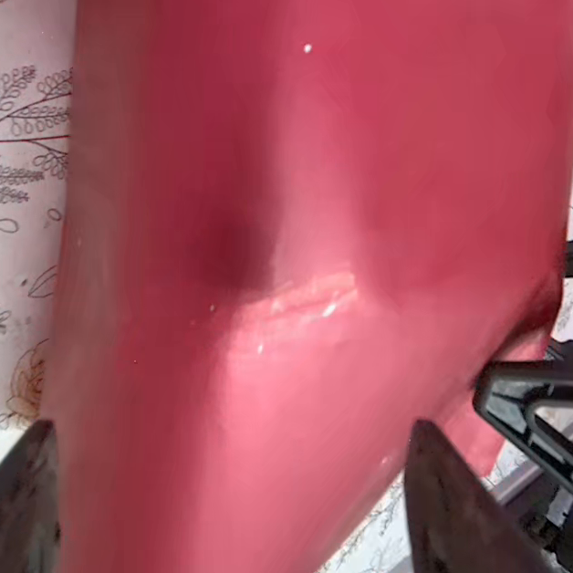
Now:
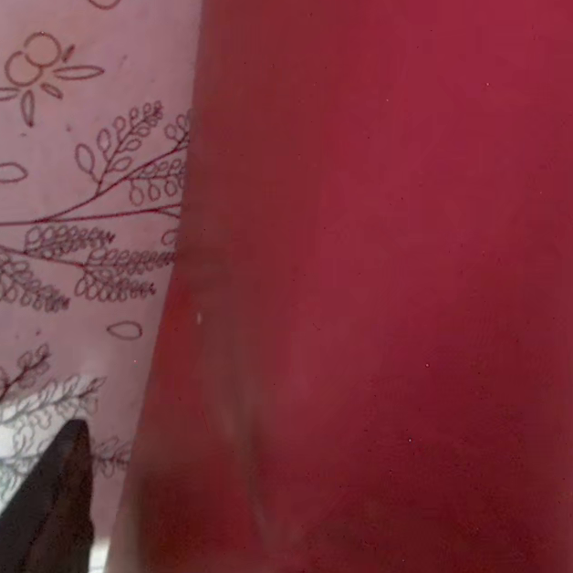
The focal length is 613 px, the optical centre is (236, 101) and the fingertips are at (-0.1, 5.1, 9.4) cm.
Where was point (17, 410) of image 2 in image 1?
out of view
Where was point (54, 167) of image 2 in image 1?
out of view
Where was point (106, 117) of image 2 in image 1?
out of view
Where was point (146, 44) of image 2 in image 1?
[24, 27]
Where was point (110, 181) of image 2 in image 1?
out of view
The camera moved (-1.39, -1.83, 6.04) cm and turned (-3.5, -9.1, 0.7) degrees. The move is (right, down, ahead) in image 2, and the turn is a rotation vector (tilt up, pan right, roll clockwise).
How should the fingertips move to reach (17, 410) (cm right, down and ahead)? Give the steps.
In image 1: out of view, so can't triangulate
Depth ≈ 10.6 cm
Right of the camera ≈ -3.8 cm
Down from the camera ≈ 5.0 cm
Offset = (right, down, depth) − fingertips = (-3.8, 5.0, 10.6) − (-0.1, 5.1, 9.4) = (-3.7, -0.1, 1.2) cm
Would the fingertips close on that exact spot? maybe
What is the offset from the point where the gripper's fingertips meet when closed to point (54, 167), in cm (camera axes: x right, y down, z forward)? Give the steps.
In image 1: out of view, so can't triangulate
Depth ≈ 9.9 cm
Right of the camera = (x − centre x) × depth ÷ focal length = (54 − 236) × 9.9 ÷ 613 = -2.9 cm
Down from the camera = (y − centre y) × depth ÷ focal length = (167 − 101) × 9.9 ÷ 613 = 1.1 cm
Offset = (right, down, depth) − fingertips = (-2.9, 1.1, 9.9) − (-0.1, 5.1, 9.4) = (-2.8, -4.0, 0.5) cm
Would the fingertips close on that exact spot? no
